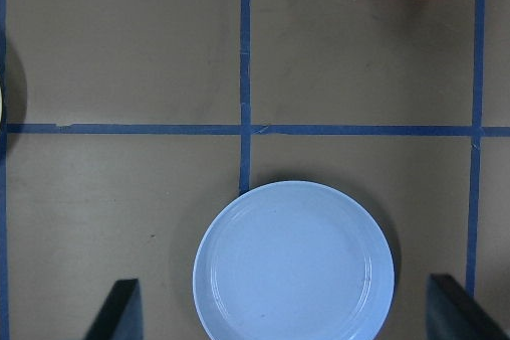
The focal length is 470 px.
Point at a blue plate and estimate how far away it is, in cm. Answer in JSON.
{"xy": [294, 270], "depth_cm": 48.2}
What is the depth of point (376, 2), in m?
0.473
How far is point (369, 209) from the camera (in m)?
0.484
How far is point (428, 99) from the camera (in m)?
0.479
